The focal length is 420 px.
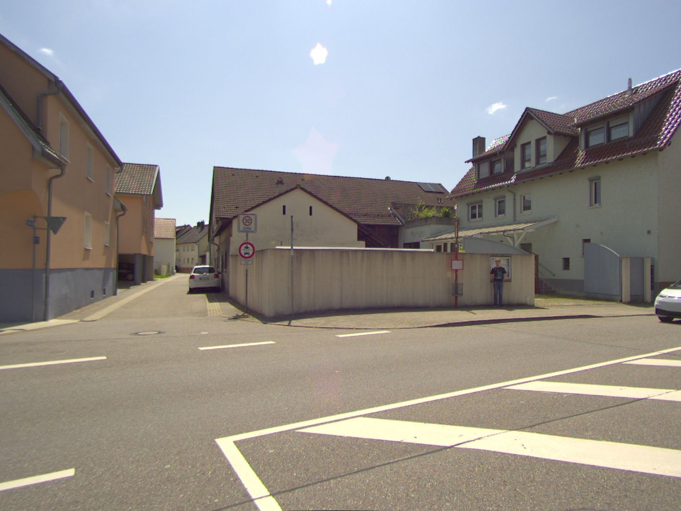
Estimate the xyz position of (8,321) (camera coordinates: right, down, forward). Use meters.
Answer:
(-9.07, 1.73, 11.36)

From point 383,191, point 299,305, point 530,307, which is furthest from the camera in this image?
point 383,191

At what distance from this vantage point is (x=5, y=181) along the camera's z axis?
11310mm

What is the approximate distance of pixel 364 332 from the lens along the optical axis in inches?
369

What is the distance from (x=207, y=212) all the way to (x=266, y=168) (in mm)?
8211

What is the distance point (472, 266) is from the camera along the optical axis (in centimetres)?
1573

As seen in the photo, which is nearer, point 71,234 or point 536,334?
point 536,334

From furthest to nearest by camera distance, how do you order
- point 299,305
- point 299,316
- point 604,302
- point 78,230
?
point 604,302 > point 78,230 > point 299,305 > point 299,316

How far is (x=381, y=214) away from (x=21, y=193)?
26740 millimetres

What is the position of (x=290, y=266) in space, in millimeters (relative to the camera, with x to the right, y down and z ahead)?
(-1567, 323, 12933)

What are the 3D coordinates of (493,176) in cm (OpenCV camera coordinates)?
(1048, -518, 2885)

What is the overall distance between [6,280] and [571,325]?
49.9 feet

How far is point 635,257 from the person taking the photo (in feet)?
63.6

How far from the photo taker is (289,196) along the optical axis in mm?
22034

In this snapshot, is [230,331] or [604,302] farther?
[604,302]

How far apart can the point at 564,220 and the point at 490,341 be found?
61.8ft

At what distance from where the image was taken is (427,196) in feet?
134

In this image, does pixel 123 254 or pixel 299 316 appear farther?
pixel 123 254

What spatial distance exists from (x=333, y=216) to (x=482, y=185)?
478 inches

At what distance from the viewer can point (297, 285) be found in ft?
43.2

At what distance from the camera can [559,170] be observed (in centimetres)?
2417

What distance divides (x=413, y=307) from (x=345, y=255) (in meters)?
2.79

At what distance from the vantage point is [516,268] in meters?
16.5
